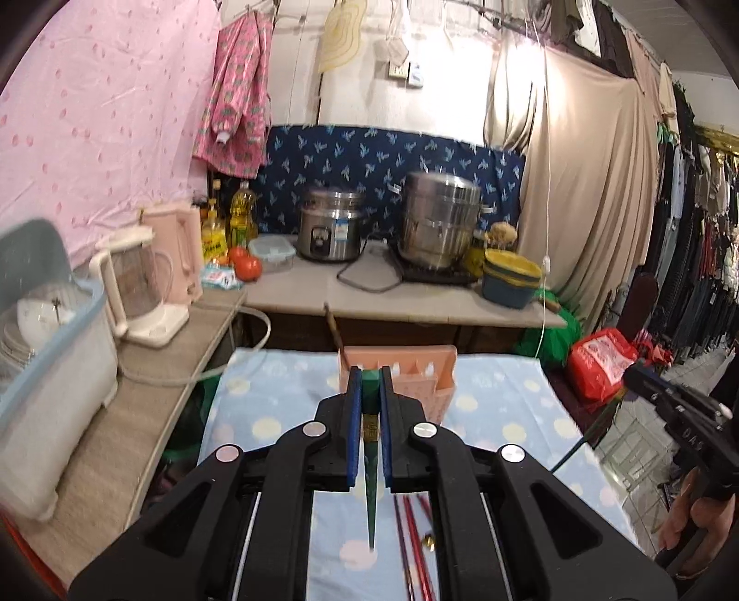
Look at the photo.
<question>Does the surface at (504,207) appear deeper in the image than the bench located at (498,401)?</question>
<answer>yes</answer>
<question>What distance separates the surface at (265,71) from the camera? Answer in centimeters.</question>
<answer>79.5 centimeters</answer>
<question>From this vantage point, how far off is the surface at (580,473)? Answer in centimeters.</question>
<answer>34.5 centimeters</answer>
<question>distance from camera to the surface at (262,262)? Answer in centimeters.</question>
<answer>85.2 centimeters</answer>
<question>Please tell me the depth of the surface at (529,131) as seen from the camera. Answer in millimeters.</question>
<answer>1006 millimeters</answer>
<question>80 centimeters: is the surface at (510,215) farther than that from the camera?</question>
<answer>yes</answer>
